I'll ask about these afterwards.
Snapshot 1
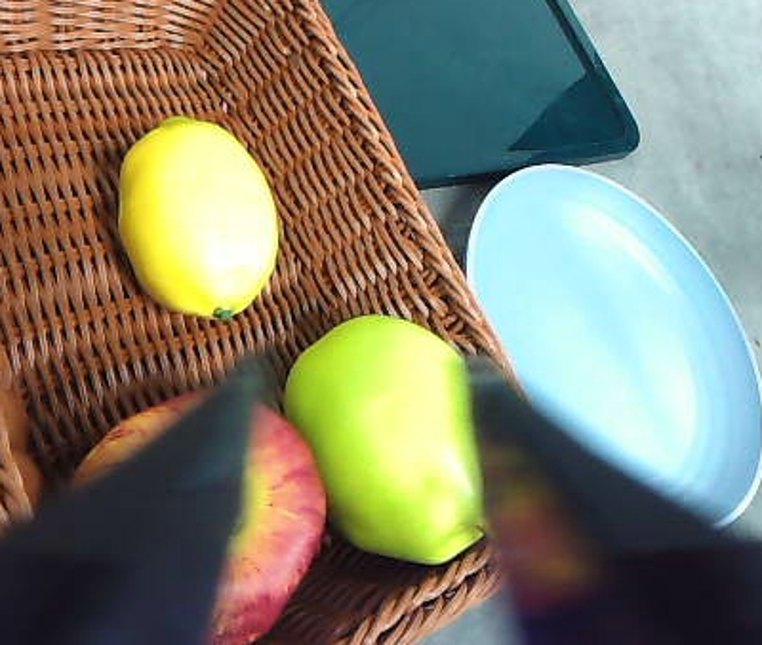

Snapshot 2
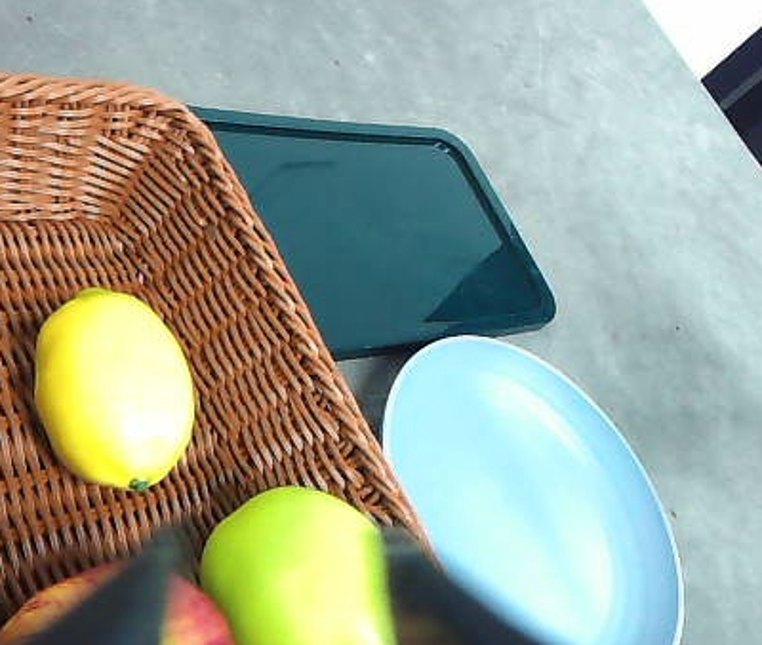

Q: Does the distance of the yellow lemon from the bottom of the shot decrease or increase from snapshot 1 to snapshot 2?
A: decrease
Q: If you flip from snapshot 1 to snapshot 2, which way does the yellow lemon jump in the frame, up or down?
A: down
